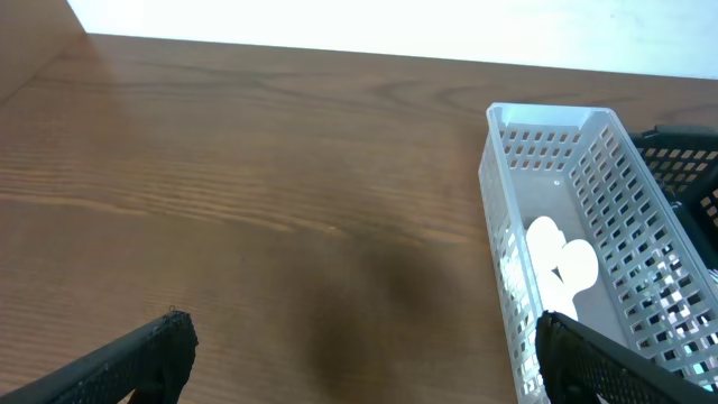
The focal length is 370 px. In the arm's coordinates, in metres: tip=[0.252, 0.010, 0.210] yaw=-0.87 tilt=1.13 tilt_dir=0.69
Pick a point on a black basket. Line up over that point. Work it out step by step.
Black basket: pixel (677, 147)
Spot straight below the gripper: below the image
Gap right in the image ≈ 0.309 m
Gap up in the image ≈ 0.226 m
Image right, in the arm's axes = (cos(yaw), sin(yaw)) = (cos(-0.87), sin(-0.87)) = (0.645, -0.764)
Image up, in the arm's axes = (-sin(yaw), cos(yaw)) = (0.764, 0.645)
Move = gap right · image right + gap up · image up = 0.309 · (0.645, -0.764) + 0.226 · (0.764, 0.645) = (0.372, -0.090) m
Target = tip + move = (0.252, 0.010) + (0.372, -0.090) = (0.624, -0.080) m
Distance to move = √(0.372² + (-0.090)²) = 0.383 m
Already lined up (within 0.02 m)? 0.383 ≥ 0.02, so no
